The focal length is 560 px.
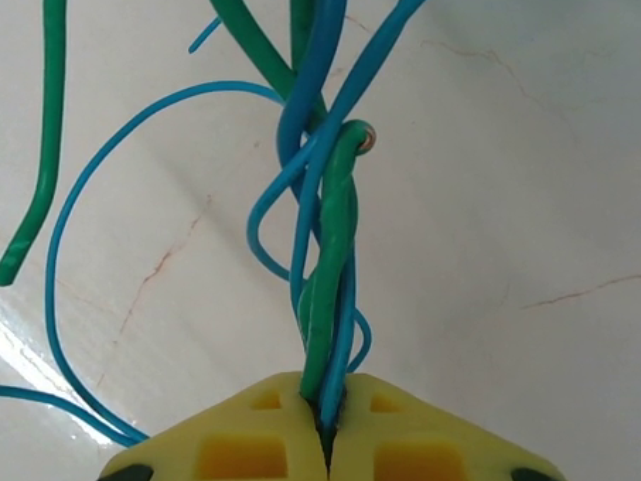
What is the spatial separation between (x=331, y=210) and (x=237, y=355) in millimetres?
143

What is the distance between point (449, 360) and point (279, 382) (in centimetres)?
15.3

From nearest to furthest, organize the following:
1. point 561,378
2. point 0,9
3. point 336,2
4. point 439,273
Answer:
point 336,2
point 0,9
point 439,273
point 561,378

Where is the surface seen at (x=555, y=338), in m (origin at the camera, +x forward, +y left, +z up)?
(0.237, -0.100, -0.042)

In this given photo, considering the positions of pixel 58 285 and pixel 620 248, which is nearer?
pixel 58 285

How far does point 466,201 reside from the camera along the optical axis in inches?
8.56

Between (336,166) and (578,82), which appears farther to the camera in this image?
(578,82)

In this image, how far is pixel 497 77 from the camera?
0.21 m

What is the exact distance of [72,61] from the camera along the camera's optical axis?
0.577 ft

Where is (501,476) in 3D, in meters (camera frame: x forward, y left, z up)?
(0.063, -0.020, -0.026)

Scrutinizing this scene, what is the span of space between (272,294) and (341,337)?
126mm

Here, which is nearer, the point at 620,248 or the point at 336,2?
the point at 336,2

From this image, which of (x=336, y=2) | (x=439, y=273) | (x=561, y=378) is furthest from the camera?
(x=561, y=378)

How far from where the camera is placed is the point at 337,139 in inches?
2.87

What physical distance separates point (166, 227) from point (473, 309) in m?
0.12

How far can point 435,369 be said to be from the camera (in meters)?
0.23

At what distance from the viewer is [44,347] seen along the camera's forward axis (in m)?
0.19

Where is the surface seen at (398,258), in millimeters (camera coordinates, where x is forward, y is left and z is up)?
(214, -30, -7)

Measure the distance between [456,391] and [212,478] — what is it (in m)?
0.17

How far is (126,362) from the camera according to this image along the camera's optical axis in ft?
0.64

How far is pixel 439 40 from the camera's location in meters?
0.20

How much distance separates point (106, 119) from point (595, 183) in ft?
0.63

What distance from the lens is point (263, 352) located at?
0.21 meters
